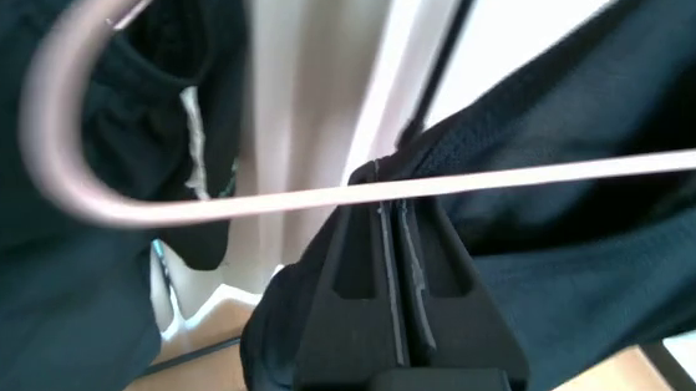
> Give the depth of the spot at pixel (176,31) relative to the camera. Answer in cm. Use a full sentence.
The z-distance from the camera to the spot at pixel (176,31) is 35.4 cm.
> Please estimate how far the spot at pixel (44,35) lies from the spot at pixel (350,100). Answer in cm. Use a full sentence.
The distance of the spot at pixel (44,35) from the spot at pixel (350,100) is about 53.8 cm.
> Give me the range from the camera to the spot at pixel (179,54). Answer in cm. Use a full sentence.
In camera coordinates, the spot at pixel (179,54) has a depth of 35.3 cm.
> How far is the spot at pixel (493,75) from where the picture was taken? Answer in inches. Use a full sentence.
From the lens, the spot at pixel (493,75) is about 30.8 in away.
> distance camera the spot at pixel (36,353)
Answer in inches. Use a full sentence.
The spot at pixel (36,353) has a depth from the camera of 12.4 in.
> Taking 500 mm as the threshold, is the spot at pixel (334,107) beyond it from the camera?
yes
